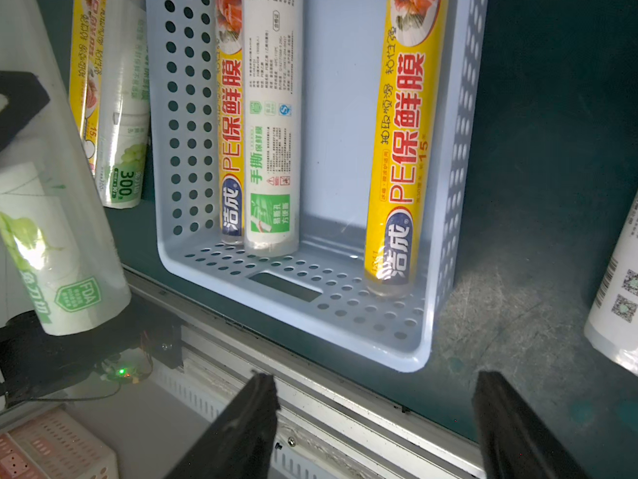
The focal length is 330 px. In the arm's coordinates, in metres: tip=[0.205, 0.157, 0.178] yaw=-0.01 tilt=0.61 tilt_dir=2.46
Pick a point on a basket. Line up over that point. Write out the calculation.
Basket: pixel (382, 328)
Spot straight below the gripper: (475, 263)
Gap right in the image ~ -0.043 m
Gap up in the image ~ -0.029 m
Image right, in the arm's axes = (cos(yaw), sin(yaw)) = (cos(-0.01), sin(-0.01)) = (1.000, -0.010)
Image up, in the arm's axes = (-sin(yaw), cos(yaw)) = (0.010, 1.000)
Move = gap right * image right + gap up * image up = -0.043 * (1.000, -0.010) + (-0.029) * (0.010, 1.000) = (-0.043, -0.029) m
Target = tip + move = (0.205, 0.157) + (-0.043, -0.029) = (0.162, 0.128) m
Distance to move = sqrt((-0.043)**2 + (-0.029)**2) = 0.052 m
Lined up to begin with (within 0.02 m)? 0.052 >= 0.02, so no
